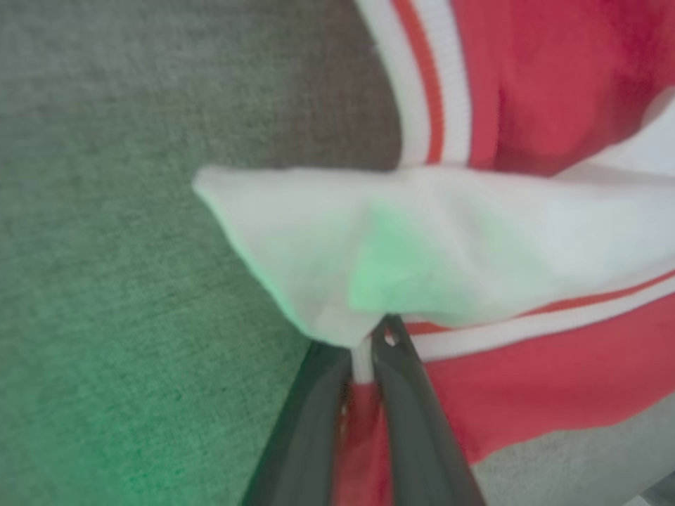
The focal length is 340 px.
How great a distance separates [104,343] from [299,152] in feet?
0.17

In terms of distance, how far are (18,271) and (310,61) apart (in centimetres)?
6.3

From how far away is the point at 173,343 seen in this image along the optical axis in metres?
0.07

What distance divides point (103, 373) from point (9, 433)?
23 millimetres

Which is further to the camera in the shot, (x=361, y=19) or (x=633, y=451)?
(x=633, y=451)

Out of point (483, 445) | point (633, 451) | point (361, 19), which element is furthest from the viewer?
point (633, 451)

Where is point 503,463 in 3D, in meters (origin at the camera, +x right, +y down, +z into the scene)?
(0.062, 0.079, 0.119)

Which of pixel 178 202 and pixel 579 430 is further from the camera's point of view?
pixel 579 430

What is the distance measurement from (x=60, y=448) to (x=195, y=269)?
49 mm

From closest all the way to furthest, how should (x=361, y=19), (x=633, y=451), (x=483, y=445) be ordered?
(x=361, y=19), (x=483, y=445), (x=633, y=451)

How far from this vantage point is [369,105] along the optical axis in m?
0.07

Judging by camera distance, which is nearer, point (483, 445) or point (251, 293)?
point (251, 293)

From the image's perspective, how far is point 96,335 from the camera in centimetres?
6.7

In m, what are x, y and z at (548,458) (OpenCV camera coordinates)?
(0.086, 0.084, 0.127)

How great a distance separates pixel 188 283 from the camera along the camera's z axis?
0.227ft

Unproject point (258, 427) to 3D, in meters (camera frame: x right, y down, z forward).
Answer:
(-0.019, 0.042, 0.083)

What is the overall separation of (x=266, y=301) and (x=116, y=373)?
0.03m

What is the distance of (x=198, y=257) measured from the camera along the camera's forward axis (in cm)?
6.8

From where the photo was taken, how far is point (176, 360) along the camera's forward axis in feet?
0.24

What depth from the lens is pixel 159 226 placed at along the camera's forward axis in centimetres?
6.5

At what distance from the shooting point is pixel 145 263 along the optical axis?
66 mm

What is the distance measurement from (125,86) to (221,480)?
8.8 centimetres

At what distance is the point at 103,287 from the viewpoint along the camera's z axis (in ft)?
0.21
